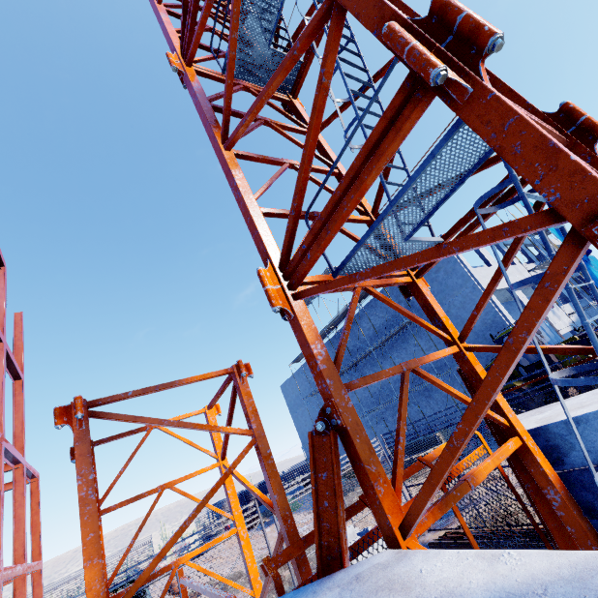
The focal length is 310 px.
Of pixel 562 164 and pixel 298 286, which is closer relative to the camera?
pixel 562 164

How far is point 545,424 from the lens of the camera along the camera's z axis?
3.73 meters

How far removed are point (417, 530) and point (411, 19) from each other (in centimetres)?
373

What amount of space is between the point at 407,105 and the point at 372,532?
405cm

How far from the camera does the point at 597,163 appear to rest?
9.60 feet

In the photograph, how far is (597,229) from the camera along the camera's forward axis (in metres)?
1.28

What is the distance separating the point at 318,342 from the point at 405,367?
116 cm

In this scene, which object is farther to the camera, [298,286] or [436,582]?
[298,286]

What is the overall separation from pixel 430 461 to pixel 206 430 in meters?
3.31

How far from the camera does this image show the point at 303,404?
120 feet

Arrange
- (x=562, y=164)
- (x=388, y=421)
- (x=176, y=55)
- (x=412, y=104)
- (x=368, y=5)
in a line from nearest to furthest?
(x=562, y=164) → (x=412, y=104) → (x=368, y=5) → (x=176, y=55) → (x=388, y=421)

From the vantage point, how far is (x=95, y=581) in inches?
135

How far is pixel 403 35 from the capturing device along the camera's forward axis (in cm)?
176

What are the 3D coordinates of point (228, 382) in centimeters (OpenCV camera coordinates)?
(-135, 162, 600)

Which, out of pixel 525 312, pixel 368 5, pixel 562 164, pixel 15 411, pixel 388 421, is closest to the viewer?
pixel 562 164

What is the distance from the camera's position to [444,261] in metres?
20.6

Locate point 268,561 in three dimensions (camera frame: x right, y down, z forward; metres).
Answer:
(-0.28, 2.47, 2.92)

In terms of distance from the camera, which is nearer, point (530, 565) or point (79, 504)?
point (530, 565)

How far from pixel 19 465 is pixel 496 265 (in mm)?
29348

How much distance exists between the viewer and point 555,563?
137 cm

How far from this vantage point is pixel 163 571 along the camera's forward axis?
541cm

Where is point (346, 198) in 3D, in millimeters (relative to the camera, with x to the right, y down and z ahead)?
(399, -825, 2547)

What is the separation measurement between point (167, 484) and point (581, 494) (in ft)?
21.3
